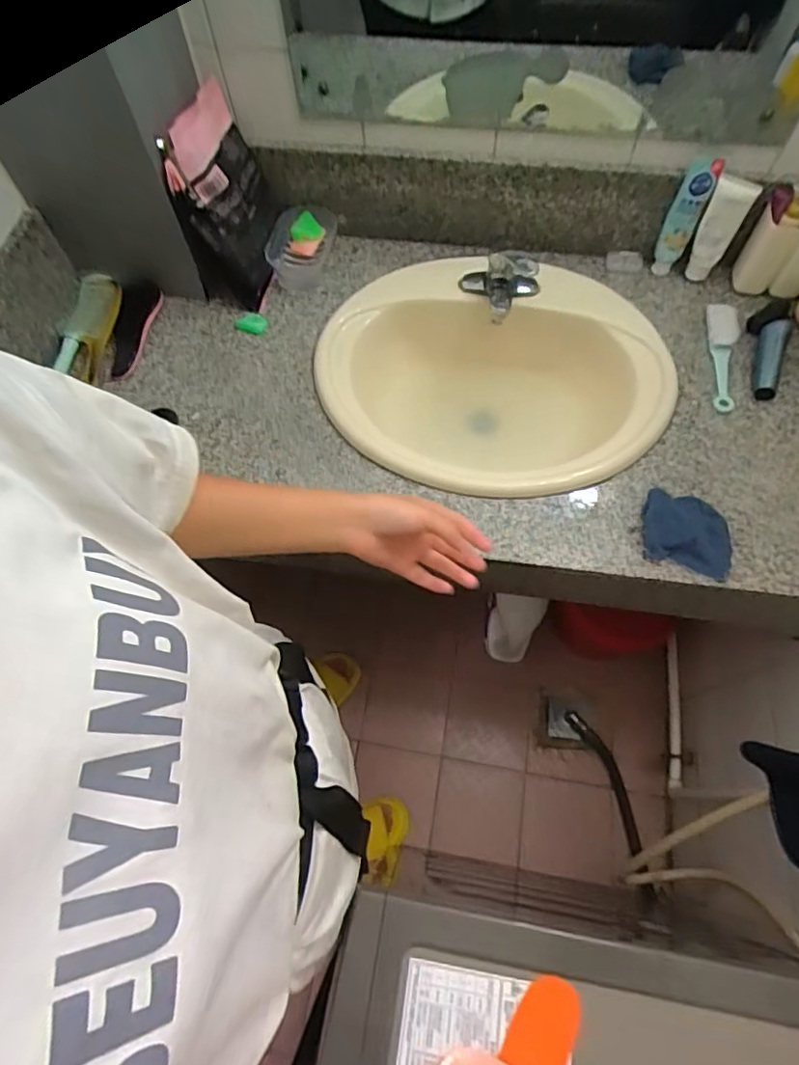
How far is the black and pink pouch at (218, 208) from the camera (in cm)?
92.3
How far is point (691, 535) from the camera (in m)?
0.745
